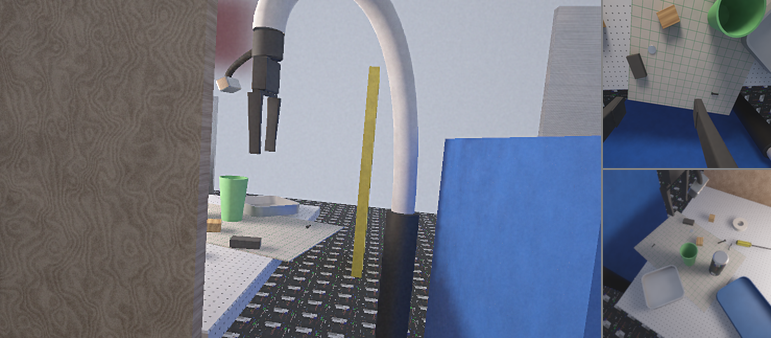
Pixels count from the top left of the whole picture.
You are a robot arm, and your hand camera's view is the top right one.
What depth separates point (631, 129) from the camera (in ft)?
2.103

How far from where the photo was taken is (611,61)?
0.939 ft

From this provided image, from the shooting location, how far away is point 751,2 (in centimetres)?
18.7

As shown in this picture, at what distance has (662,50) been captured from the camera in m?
0.282

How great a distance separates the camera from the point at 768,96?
1257mm

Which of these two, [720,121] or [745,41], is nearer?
[745,41]

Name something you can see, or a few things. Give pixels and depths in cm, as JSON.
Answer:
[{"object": "block", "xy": [637, 66], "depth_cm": 27.7}, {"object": "bolt", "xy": [714, 93], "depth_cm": 33.4}, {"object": "coin", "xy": [651, 49], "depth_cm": 27.7}, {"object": "cup", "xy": [736, 16], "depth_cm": 23.2}]

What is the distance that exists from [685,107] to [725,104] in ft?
0.382

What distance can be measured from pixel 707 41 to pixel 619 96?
111.6 cm

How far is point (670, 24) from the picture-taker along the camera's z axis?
24.3cm

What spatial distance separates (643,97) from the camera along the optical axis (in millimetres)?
329

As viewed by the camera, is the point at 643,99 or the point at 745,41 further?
the point at 643,99

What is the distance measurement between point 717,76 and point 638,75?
195 millimetres

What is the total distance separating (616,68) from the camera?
0.294m

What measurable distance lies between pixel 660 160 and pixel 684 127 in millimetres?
202

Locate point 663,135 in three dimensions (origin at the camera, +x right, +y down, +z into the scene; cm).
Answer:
(-11.8, 25.6, 61.2)

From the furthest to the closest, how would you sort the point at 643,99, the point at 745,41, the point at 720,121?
the point at 720,121, the point at 643,99, the point at 745,41

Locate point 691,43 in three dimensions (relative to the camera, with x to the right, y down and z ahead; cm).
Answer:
(0.9, -9.2, 28.0)
